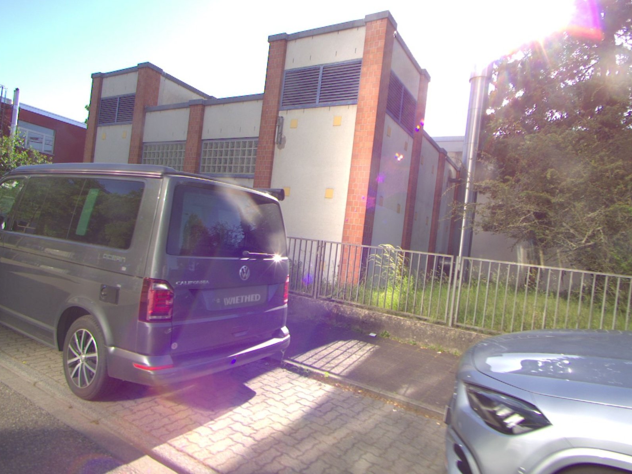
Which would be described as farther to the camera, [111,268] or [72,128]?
[72,128]

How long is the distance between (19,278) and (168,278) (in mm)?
1894

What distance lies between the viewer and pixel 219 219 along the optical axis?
3.37m

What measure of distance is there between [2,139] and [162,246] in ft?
116

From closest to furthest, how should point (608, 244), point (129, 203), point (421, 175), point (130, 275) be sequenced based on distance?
1. point (130, 275)
2. point (129, 203)
3. point (608, 244)
4. point (421, 175)

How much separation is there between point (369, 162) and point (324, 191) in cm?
129

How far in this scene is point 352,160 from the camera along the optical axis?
340 inches

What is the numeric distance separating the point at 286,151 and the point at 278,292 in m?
6.38

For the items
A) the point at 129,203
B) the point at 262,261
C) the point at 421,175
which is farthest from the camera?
the point at 421,175

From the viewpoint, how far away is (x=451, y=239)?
15404mm

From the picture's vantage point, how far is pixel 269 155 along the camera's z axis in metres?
9.93

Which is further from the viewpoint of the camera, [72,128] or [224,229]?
[72,128]

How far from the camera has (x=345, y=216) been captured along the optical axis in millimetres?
8600

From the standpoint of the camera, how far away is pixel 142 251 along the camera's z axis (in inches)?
116

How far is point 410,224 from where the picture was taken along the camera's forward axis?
10.9 metres

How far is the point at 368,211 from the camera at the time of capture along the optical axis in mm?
8473

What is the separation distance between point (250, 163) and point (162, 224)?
7.57 m

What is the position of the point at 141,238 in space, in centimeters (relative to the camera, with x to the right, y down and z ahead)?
(-132, 1, 299)

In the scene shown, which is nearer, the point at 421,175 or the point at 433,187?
the point at 421,175

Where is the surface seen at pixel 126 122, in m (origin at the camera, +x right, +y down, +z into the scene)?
(-6.40, -3.72, 13.47)

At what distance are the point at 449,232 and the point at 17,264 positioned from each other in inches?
557

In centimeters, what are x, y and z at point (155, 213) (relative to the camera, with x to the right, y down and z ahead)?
(-121, -17, 299)

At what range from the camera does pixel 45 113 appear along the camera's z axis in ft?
105
